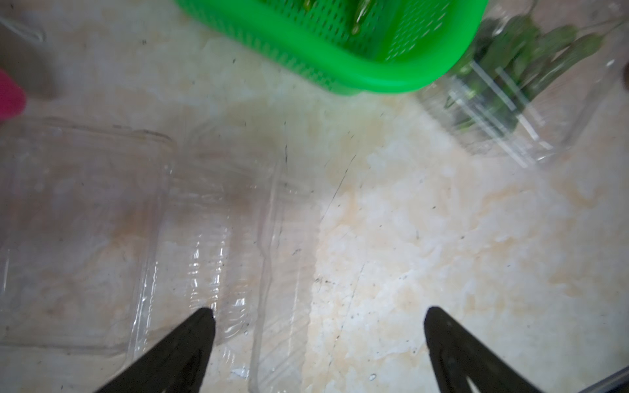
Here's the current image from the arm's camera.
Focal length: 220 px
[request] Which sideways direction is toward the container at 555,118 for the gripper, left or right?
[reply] Right
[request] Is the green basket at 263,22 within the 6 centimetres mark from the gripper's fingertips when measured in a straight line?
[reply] Nope
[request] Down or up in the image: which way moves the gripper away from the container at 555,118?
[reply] Down
